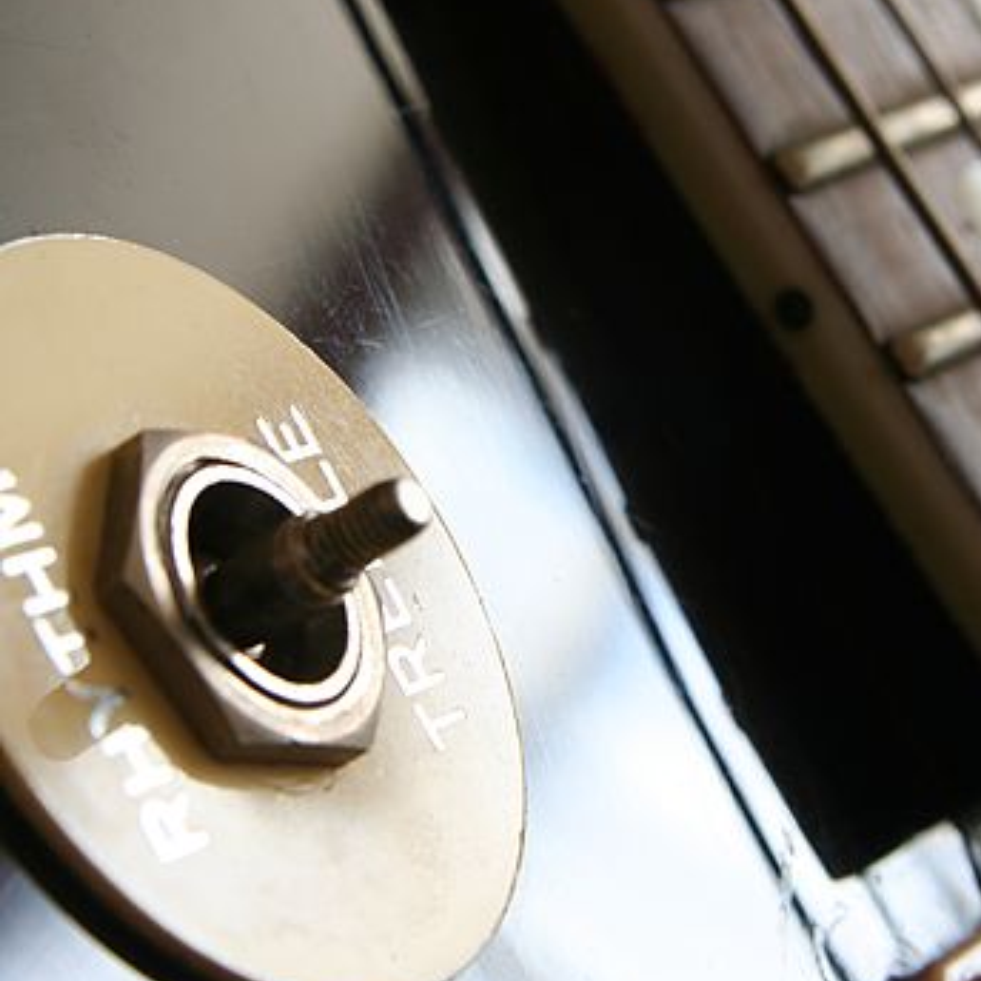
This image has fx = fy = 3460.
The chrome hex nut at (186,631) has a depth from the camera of 14.5 centimetres.
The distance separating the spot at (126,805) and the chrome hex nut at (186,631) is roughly 0.8 centimetres.
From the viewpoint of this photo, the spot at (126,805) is 14.1 centimetres away.
